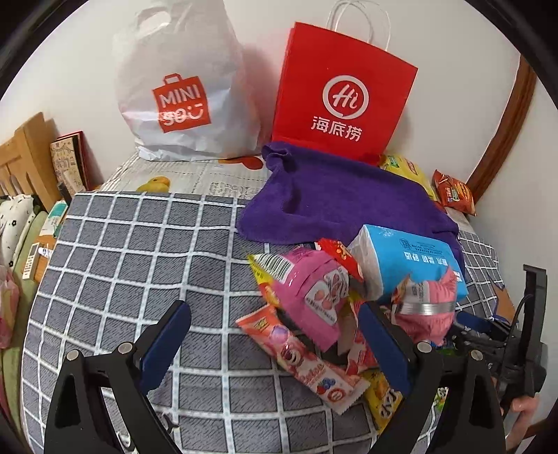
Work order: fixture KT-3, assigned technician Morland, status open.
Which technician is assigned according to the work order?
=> Morland
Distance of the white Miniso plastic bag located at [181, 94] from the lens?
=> ~25.0 centimeters.
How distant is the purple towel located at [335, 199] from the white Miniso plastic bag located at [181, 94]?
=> ~29.9 centimeters.
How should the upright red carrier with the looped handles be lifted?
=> Gently, by its handles
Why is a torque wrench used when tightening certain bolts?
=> It allows a bolt to be tightened to a specified torque, which helps prevent overtightening or undertightening.
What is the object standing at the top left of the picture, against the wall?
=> A white plastic bag
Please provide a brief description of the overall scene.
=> A surface covered with a checked cloth holds an assortment of colourful packets, with carrier bags and a folded cloth behind them. Dark gripper parts reach in from the lower edge of the view. A pale wall forms the background.
